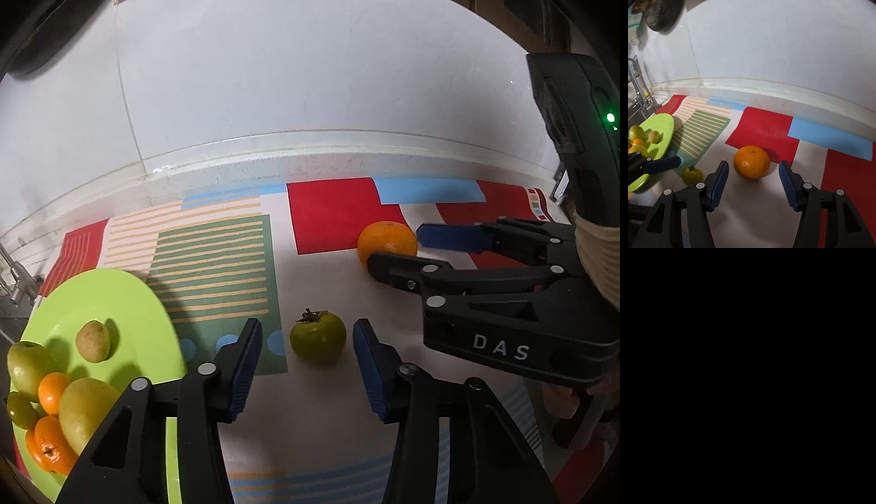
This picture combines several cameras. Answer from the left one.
is the green tomato-like fruit at pixel (316, 338) over 3 inches wide
Yes or no?
no
Which has the larger distance to the camera, the orange at pixel (386, 241) or the green tomato-like fruit at pixel (316, 338)?
the orange
What's the distance between the lime-green plate at pixel (128, 304) and the green tomato-like fruit at pixel (316, 338)?
approx. 5.1 inches
Estimate the distance from the camera to the lime-green plate at pixel (128, 304).
approx. 5.0 inches
